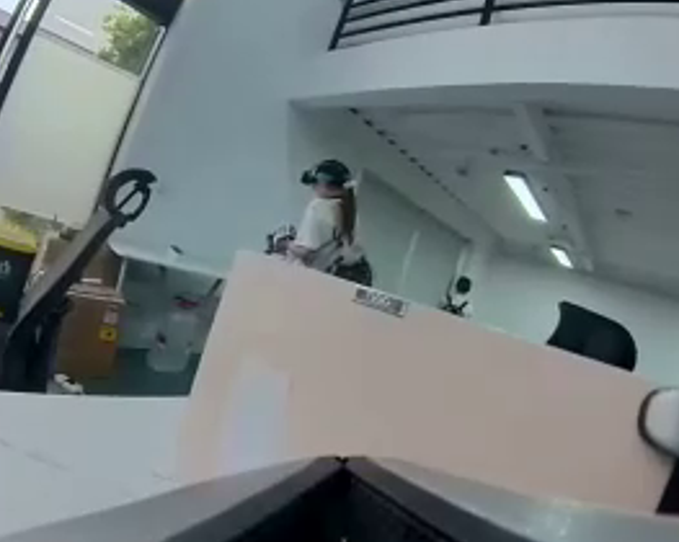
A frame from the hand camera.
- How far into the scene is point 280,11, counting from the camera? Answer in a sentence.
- It's 2.86 m away.
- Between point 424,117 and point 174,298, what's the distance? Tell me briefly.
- approx 2.50 m
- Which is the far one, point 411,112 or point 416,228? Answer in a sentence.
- Point 416,228 is more distant.
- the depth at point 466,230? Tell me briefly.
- Approximately 5.40 m.
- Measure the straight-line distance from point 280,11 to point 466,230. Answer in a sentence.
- My estimate is 3.78 m.
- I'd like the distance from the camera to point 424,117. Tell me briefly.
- Approximately 3.20 m.
